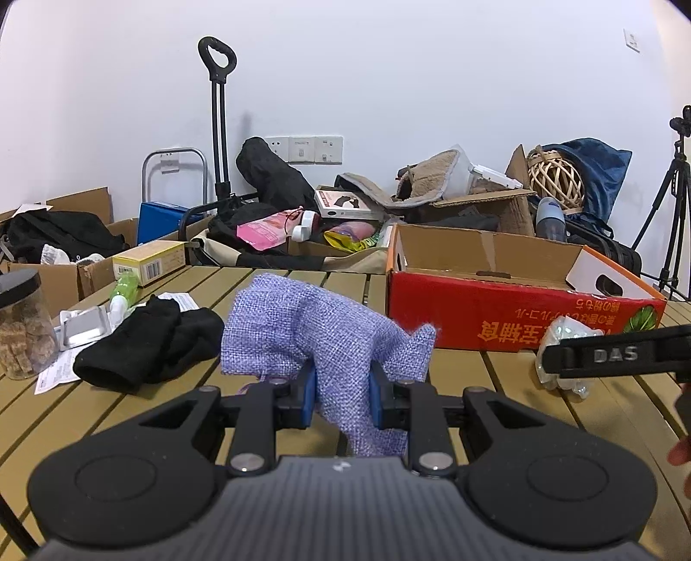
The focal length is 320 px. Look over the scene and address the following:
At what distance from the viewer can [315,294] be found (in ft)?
0.54

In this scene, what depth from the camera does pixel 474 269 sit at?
0.48 m

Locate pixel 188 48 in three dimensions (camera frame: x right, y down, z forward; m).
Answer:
(-0.570, -0.883, 0.840)

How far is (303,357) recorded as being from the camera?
15.4cm

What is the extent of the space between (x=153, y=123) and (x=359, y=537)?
1349 mm

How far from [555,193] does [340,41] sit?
81.2 centimetres

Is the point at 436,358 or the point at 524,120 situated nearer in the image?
the point at 436,358

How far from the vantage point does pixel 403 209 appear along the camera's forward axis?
58.0 centimetres

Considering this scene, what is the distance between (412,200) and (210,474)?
1.935 feet

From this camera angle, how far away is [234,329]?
0.518 ft

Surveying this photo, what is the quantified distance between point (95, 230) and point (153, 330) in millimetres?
920

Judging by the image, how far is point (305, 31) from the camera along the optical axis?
809mm

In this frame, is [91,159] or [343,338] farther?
[91,159]

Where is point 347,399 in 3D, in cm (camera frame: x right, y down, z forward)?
(0.2, 4.7, 13.2)

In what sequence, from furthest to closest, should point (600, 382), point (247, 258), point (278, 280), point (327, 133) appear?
point (327, 133) → point (247, 258) → point (600, 382) → point (278, 280)

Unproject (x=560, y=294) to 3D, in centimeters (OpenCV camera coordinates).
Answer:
(19.8, 0.6, 24.7)

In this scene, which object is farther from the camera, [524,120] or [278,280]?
[524,120]

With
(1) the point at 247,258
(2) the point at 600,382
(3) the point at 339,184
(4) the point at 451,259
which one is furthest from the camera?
(3) the point at 339,184

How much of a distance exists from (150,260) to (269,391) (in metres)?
0.44

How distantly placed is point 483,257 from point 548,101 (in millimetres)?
823

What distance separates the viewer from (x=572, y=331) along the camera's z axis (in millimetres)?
207

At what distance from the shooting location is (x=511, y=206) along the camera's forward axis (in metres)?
0.59

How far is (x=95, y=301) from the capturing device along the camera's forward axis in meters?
0.36
